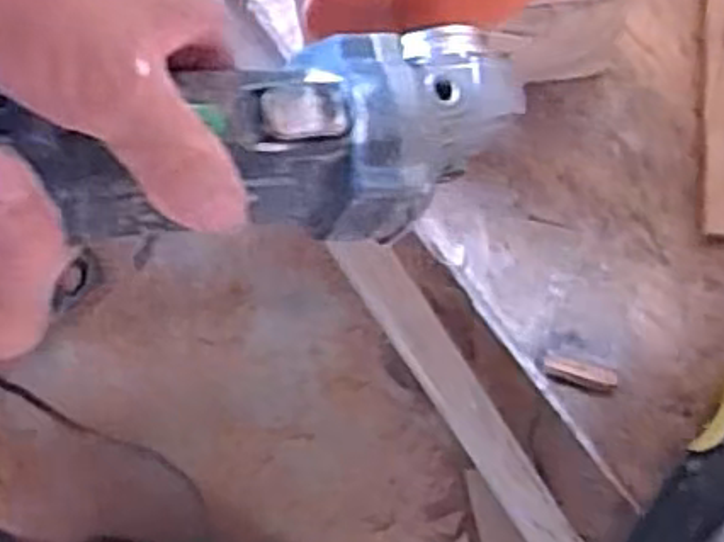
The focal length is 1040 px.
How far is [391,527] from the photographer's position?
3.778ft

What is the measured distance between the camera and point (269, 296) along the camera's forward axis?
118.9cm

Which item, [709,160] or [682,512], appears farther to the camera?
[709,160]

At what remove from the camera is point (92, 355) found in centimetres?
118.3

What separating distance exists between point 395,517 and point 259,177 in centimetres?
86.4

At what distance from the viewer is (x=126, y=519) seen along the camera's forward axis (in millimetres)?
1170

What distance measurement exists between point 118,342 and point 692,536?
0.843 metres

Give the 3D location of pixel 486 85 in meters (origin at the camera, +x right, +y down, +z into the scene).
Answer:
(0.047, -0.069, 0.387)

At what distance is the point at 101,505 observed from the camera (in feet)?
3.871

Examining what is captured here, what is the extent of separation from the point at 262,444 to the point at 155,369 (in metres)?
0.150

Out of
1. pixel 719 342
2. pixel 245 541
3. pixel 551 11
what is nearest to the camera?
pixel 551 11

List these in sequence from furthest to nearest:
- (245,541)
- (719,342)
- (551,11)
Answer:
(245,541) > (719,342) > (551,11)

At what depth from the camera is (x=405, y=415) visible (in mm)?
1179

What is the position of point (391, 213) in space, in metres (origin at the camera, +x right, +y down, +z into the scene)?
(0.011, -0.021, 0.371)

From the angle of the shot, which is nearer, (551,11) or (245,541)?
(551,11)

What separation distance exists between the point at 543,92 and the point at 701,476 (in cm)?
20.5

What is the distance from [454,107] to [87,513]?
93.9 cm

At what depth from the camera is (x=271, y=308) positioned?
1190 mm

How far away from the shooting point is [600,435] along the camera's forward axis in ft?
1.650

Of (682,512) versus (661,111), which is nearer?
(682,512)

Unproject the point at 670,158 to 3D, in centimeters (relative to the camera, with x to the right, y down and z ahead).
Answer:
(15.5, -5.6, 52.1)

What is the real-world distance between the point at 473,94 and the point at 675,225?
182 mm

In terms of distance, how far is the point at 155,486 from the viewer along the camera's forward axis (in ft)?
3.873
